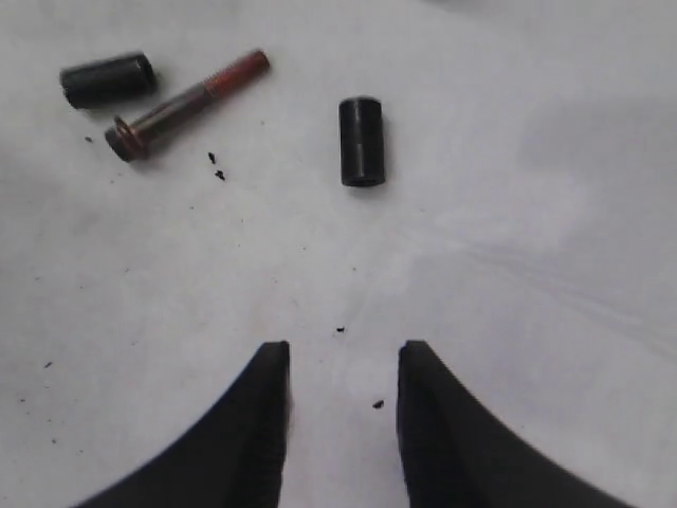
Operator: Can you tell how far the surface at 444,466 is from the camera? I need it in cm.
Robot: 8
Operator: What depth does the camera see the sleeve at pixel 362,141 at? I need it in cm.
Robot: 21
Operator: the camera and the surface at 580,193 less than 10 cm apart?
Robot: no
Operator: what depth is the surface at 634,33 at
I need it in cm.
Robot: 23
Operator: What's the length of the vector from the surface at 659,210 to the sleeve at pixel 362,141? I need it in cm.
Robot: 12
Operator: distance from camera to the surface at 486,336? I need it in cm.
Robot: 21
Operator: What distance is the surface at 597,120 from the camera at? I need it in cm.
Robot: 22
